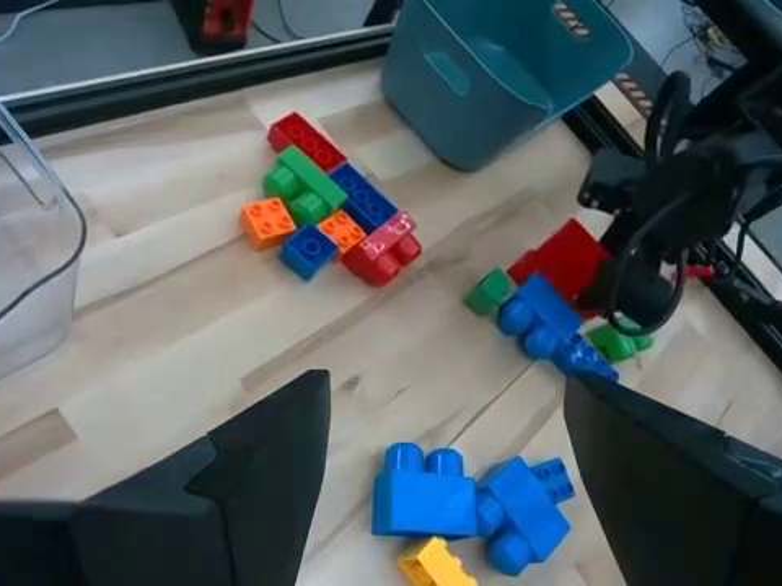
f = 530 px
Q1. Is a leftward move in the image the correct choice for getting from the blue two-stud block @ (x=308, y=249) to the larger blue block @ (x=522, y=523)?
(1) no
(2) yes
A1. (1)

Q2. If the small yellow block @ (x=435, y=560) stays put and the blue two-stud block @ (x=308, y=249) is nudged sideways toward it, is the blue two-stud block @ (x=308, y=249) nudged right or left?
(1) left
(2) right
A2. (2)

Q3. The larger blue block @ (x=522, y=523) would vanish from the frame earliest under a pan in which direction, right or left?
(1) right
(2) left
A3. (2)

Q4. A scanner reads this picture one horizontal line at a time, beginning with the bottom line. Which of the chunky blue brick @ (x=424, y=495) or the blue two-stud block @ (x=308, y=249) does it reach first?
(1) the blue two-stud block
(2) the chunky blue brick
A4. (2)

